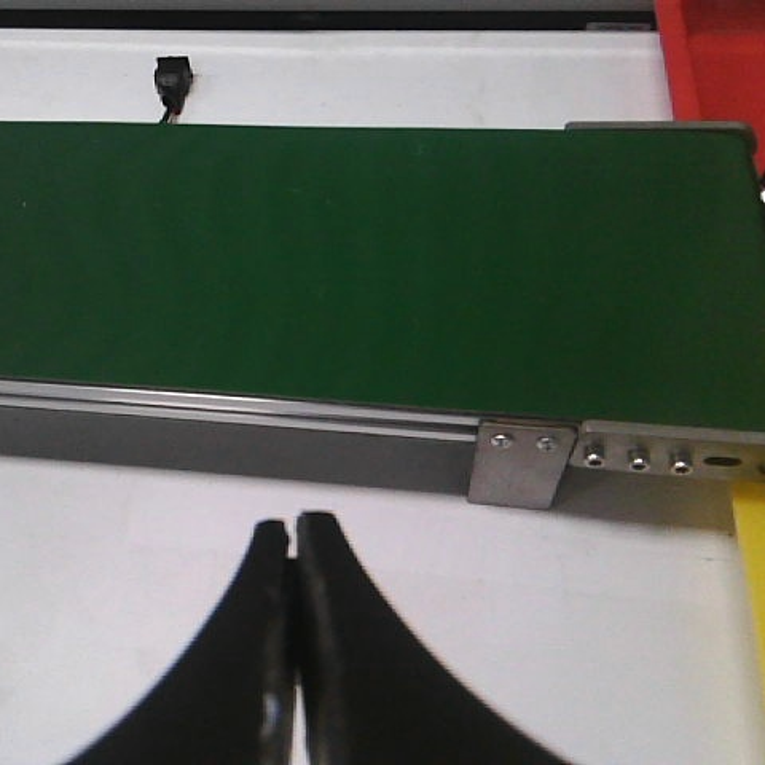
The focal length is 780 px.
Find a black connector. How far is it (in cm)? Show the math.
Pixel: (174, 75)
Edges: (173, 58), (176, 114)
Size in the image = √((176 - 173)² + (114 - 58)²) = 56 px
True size ≈ 3.4 cm
Distance = focal length × true size / size in the image = 780 × 3.4 / 56 = 47.4 cm
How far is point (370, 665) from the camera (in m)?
0.075
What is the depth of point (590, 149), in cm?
34.3
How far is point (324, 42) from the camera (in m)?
0.517
